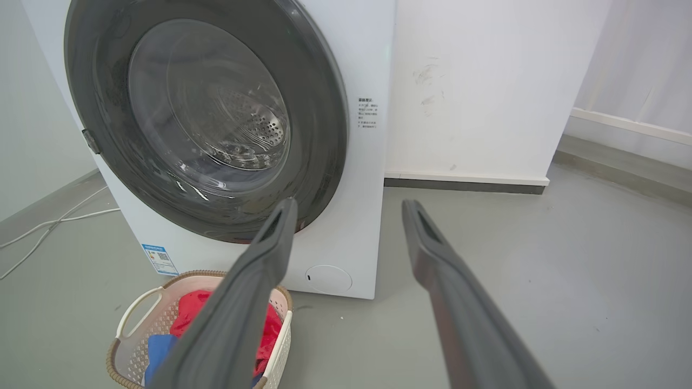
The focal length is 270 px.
[INFO] the surface at column 504, row 369 vs the surface at column 54, row 347 farther: the surface at column 54, row 347
[INFO] distance from camera to the surface at column 619, row 100: 52 inches
[INFO] the surface at column 629, row 274 camera depth: 29 inches
[INFO] depth reading for the surface at column 57, row 115: 40 inches
